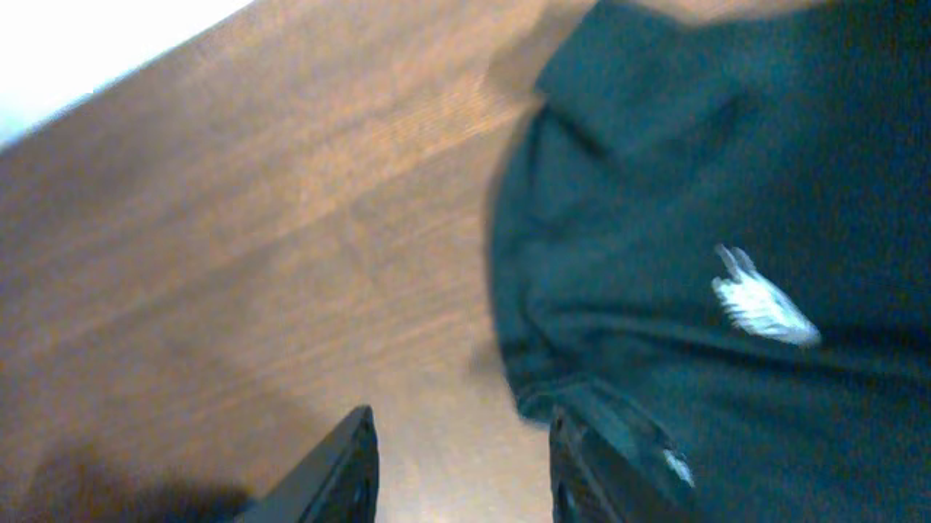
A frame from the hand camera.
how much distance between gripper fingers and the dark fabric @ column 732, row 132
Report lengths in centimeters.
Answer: That's about 19.8 centimeters.
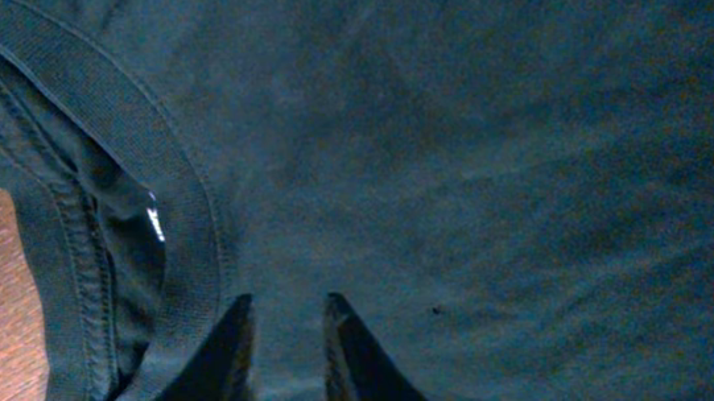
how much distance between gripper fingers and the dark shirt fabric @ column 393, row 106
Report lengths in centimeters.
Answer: That's about 6.3 centimeters.
